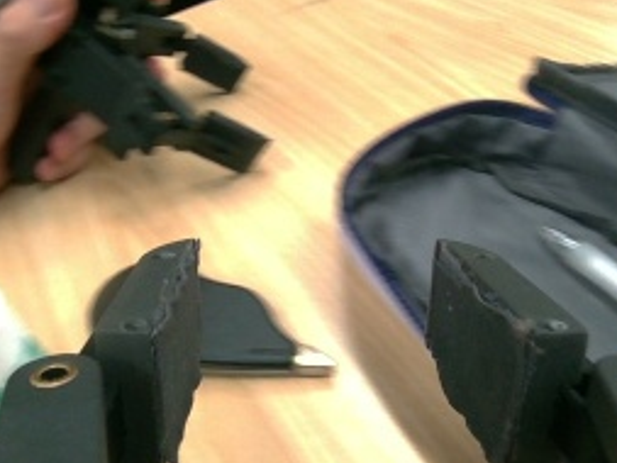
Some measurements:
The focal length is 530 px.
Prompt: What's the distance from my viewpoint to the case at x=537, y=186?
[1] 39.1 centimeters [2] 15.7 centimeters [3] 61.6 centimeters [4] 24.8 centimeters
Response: 4

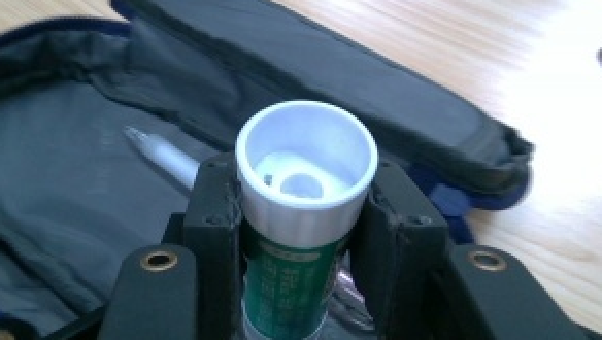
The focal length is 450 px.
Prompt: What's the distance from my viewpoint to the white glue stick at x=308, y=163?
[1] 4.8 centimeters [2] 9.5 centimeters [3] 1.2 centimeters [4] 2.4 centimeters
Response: 2

